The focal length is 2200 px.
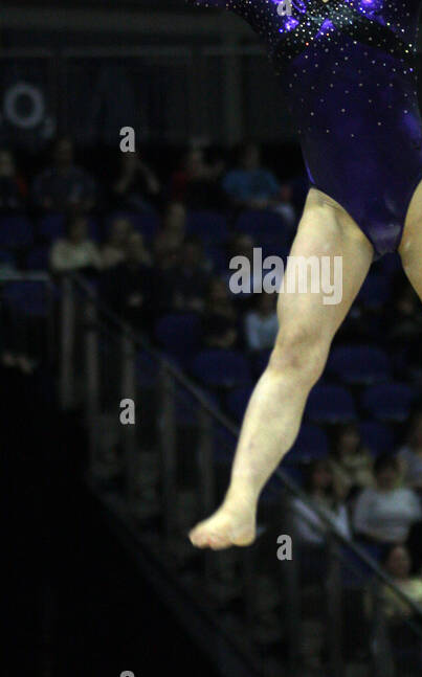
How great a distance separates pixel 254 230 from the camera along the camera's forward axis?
1231 centimetres

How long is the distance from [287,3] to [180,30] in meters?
11.4

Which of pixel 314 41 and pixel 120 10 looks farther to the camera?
pixel 120 10

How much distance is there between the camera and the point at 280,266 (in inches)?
415

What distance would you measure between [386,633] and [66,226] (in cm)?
380

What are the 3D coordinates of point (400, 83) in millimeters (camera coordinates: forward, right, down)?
(4720, 407, -549)

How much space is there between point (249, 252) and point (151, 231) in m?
1.16

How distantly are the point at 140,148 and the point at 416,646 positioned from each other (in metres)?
5.69

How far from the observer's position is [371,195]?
15.6ft

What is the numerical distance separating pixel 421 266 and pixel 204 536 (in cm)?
77

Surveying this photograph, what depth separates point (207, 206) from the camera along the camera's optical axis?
42.6ft

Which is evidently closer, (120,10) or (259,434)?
(259,434)

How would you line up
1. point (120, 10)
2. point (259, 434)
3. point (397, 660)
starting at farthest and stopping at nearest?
point (120, 10) > point (397, 660) > point (259, 434)

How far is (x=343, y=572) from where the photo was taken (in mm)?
9227

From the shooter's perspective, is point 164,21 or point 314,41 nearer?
point 314,41

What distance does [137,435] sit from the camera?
10231 millimetres

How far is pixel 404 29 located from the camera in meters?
4.76

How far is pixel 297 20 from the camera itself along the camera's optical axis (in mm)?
4758

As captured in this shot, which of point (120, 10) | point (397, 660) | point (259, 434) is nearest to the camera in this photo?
point (259, 434)

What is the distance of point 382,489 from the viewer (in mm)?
9991

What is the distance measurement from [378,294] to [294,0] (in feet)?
25.6

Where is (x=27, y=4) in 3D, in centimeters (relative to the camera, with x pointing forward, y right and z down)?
(1587, -132, -240)

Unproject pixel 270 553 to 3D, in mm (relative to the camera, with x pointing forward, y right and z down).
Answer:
(9627, 261, 938)
